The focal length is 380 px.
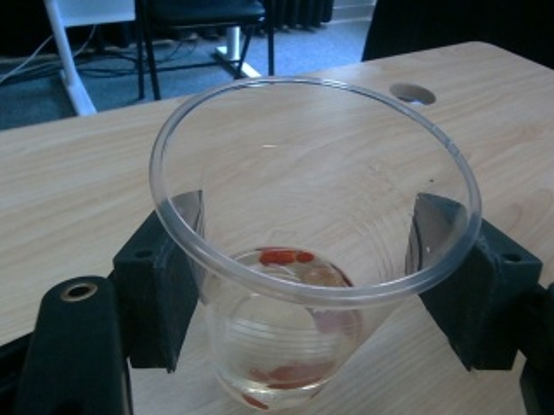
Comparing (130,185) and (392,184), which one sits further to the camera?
(130,185)

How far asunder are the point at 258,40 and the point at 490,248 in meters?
2.297

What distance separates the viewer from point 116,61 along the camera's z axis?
1800 millimetres

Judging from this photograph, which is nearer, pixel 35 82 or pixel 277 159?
pixel 277 159

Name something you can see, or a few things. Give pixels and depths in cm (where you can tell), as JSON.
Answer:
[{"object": "clear plastic cup", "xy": [314, 251]}, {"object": "wooden counter", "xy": [11, 199], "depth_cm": 23.7}]

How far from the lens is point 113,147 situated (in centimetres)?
28.5

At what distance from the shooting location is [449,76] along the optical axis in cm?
45.2

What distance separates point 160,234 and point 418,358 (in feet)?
0.518

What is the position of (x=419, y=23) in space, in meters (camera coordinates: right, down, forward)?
(0.504, -0.652, 1.326)

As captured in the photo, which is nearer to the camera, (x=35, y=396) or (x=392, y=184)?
(x=35, y=396)

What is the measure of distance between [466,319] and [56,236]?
22.0cm

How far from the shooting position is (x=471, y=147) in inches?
13.25

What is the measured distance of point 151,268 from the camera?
0.071 metres

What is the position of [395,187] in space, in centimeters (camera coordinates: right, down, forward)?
(3.6, -0.6, 11.4)

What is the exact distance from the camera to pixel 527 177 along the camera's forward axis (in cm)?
31.2

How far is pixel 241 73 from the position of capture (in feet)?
5.822

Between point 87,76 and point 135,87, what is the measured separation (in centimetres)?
23.7

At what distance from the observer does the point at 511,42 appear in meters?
1.274
